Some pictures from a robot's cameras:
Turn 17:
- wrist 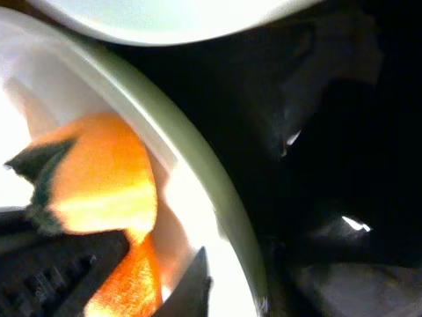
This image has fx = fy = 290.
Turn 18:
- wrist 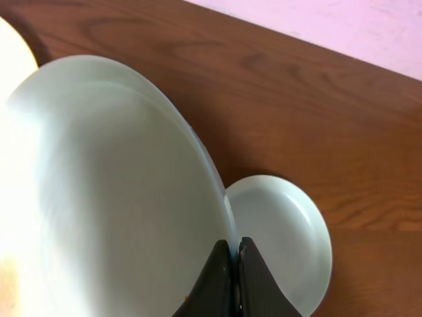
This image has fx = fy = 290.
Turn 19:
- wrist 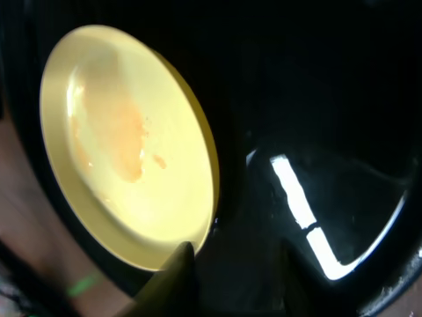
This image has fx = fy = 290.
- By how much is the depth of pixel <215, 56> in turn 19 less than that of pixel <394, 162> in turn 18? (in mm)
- 357 mm
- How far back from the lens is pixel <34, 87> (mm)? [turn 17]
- 123 mm
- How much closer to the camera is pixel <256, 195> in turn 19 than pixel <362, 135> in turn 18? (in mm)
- 336 mm
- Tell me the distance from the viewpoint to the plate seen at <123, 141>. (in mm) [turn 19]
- 232 mm
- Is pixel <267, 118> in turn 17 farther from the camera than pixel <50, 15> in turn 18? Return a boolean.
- false
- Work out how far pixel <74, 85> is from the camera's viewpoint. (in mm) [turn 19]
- 240 mm
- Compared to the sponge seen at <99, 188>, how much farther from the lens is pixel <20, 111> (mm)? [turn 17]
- 58 mm
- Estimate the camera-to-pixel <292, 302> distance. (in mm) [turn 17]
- 56 mm
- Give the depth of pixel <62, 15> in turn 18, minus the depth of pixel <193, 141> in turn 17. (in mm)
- 296 mm
